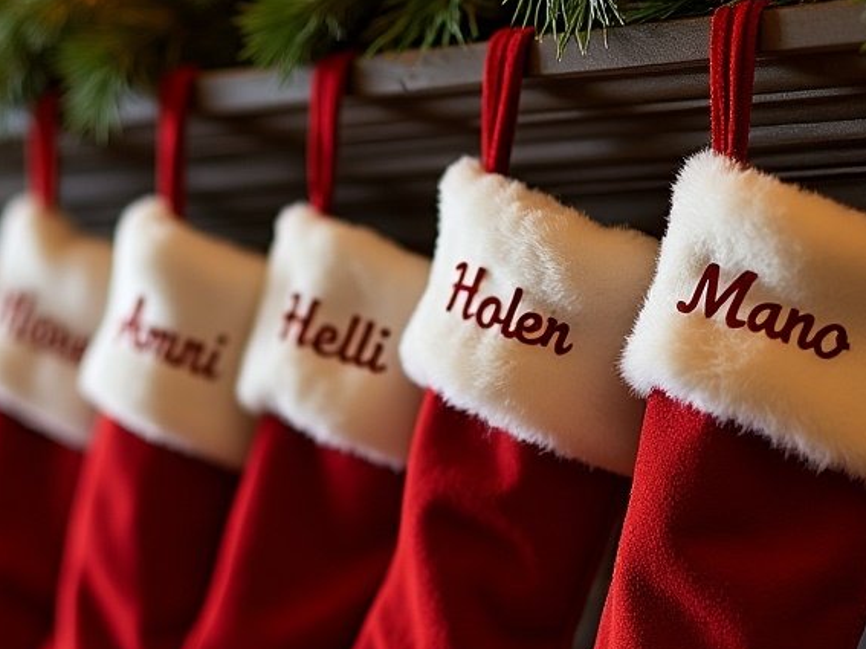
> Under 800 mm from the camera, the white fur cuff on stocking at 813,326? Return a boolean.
False
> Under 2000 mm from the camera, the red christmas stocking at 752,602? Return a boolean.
True
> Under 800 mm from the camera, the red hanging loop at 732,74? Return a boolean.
False
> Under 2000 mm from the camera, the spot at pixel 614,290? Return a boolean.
True
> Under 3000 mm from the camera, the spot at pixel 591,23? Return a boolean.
True
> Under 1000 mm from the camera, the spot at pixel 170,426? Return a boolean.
False
